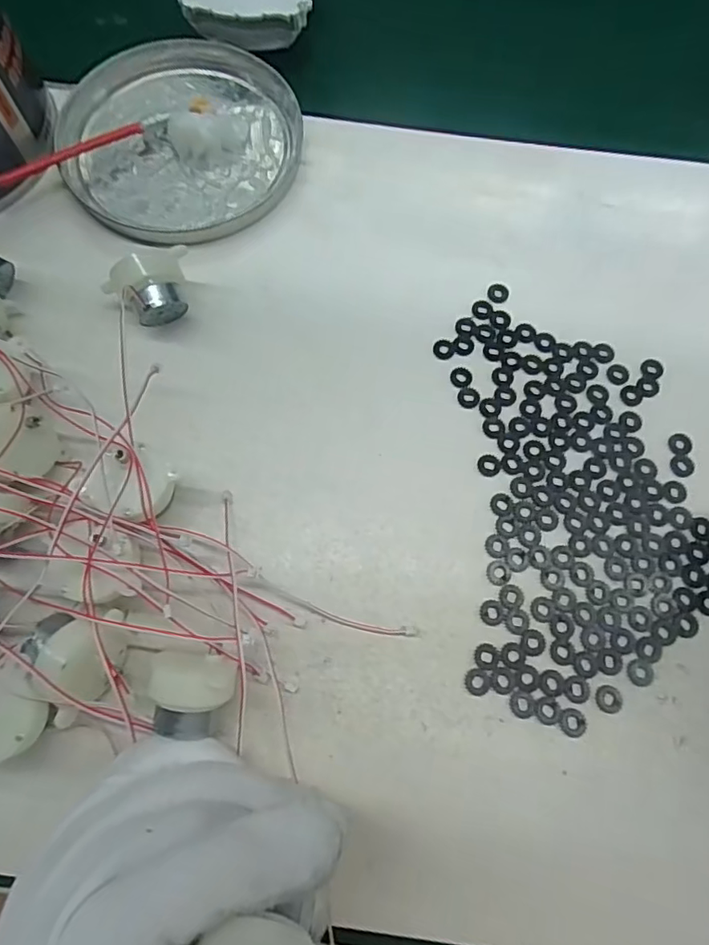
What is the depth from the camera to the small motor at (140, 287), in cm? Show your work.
Opposite edges: (103, 284), (183, 284)
True size across the line of sight ≈ 3.8 cm
Apparent size = 183 - 103 = 80 px
Focal length ≈ 560 px
Depth = focal length × true size / apparent size = 560 × 3.8 / 80 = 26.6 cm
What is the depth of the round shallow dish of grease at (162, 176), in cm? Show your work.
Opposite edges: (54, 138), (303, 138)
True size across the line of sight ≈ 13.7 cm
Apparent size = 303 - 54 = 249 px
Depth = focal length × true size / apparent size = 560 × 13.7 / 249 = 30.8 cm
